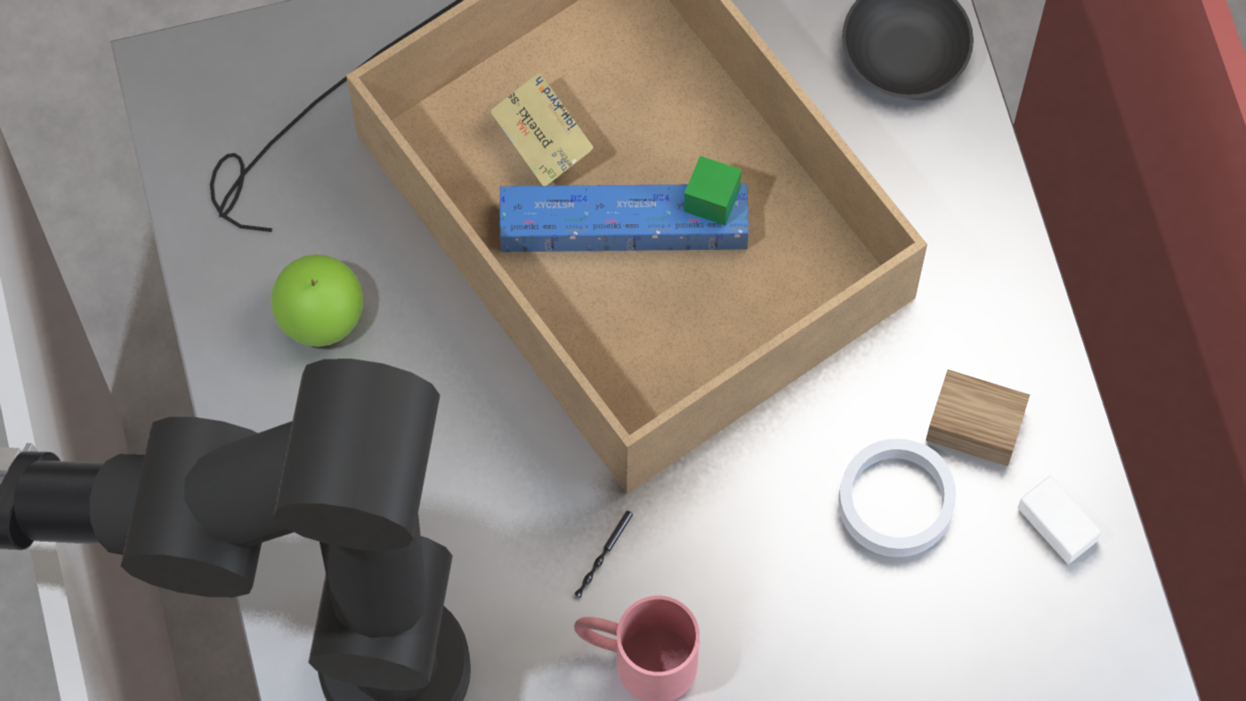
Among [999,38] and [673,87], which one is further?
[999,38]

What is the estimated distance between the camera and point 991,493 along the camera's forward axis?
111.17 inches

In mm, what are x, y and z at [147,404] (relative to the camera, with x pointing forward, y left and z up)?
(3840, 535, -61)

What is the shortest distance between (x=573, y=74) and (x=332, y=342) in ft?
1.074

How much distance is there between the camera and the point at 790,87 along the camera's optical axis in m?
2.822

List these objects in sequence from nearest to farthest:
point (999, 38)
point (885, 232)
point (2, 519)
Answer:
1. point (2, 519)
2. point (885, 232)
3. point (999, 38)

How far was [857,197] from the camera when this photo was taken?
9.307 feet

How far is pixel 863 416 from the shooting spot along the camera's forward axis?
112.10 inches

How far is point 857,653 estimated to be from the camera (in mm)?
2776

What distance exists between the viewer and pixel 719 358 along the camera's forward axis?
2863mm

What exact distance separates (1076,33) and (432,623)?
108.0 cm

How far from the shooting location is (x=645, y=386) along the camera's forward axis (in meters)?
2.854

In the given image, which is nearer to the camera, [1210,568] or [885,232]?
[885,232]

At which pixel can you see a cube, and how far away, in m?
[712, 190], 2.836 m

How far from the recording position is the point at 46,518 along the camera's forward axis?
2.416 metres

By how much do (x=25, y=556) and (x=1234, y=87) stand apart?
1564 millimetres

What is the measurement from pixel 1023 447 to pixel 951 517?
93 mm

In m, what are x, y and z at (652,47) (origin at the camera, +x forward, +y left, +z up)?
(2.964, -0.026, 0.263)
